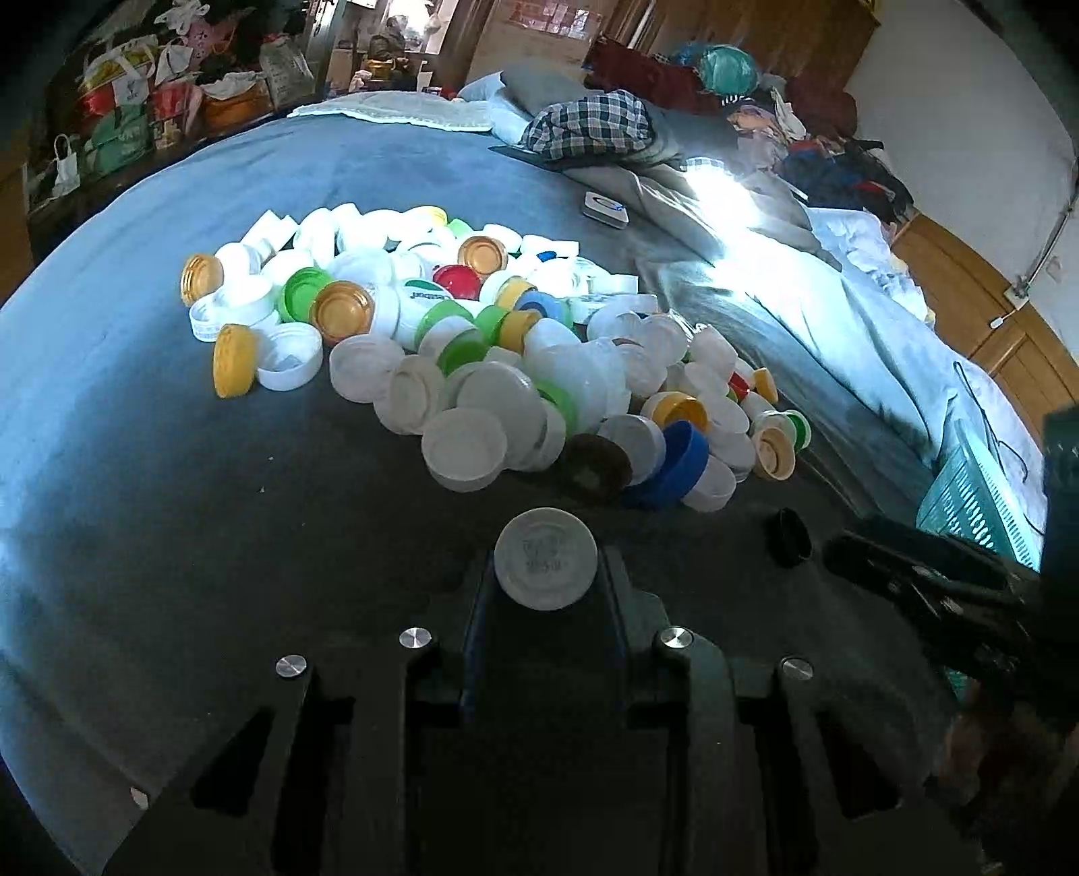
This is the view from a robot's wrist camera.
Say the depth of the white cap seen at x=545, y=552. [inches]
It's roughly 4.5 inches from the lens.
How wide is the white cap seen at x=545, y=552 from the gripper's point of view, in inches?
Something like 1.1 inches.
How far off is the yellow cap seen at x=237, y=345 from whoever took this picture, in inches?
I'd estimate 4.9 inches.
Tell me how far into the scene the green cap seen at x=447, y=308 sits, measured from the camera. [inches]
It's roughly 6.9 inches from the lens.
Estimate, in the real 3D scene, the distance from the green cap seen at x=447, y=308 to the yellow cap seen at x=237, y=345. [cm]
About 9.4 centimetres.
